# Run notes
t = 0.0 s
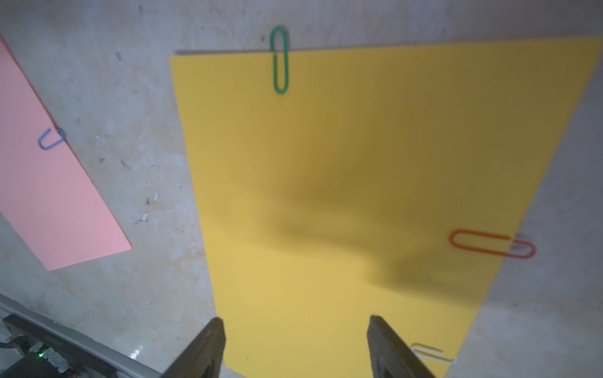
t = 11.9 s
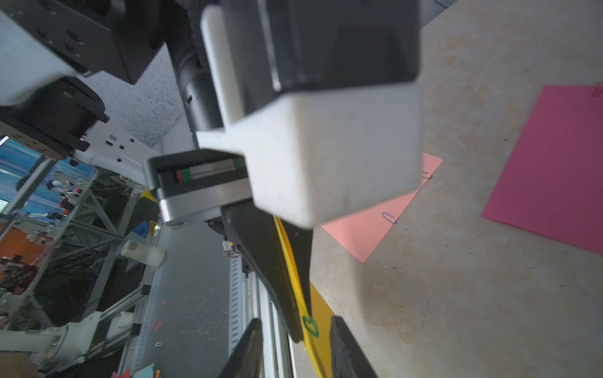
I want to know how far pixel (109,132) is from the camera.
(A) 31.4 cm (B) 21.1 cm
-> A
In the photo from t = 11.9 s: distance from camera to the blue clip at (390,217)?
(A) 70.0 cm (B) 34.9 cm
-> B
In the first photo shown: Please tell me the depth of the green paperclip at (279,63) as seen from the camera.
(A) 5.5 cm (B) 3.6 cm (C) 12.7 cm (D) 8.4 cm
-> D
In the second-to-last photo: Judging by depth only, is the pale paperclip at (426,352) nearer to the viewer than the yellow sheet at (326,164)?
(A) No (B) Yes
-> A
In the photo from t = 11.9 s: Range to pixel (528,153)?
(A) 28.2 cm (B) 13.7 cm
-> A
